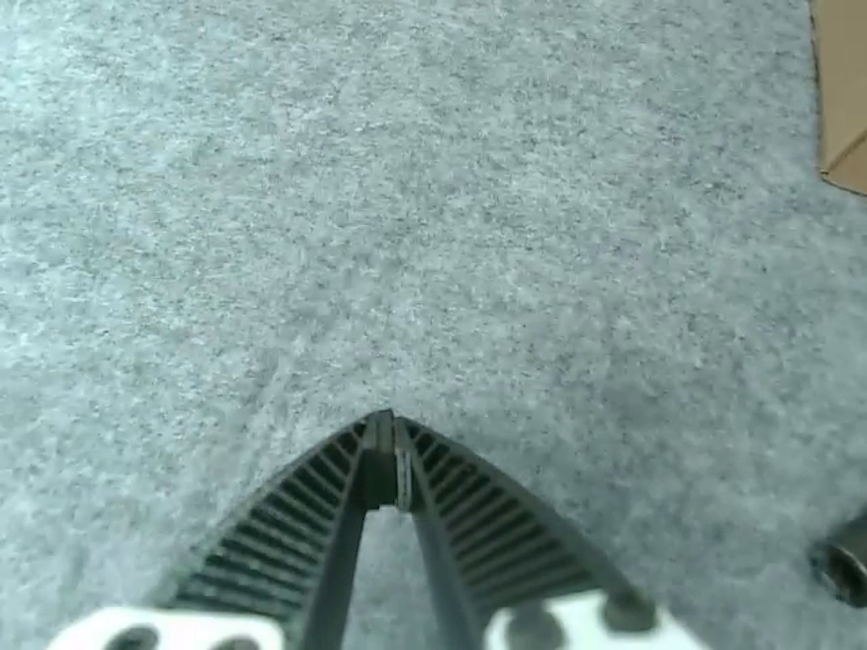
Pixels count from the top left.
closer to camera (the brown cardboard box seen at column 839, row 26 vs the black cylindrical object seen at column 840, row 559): the black cylindrical object
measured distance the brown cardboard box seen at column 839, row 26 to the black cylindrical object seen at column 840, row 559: 21.1 cm
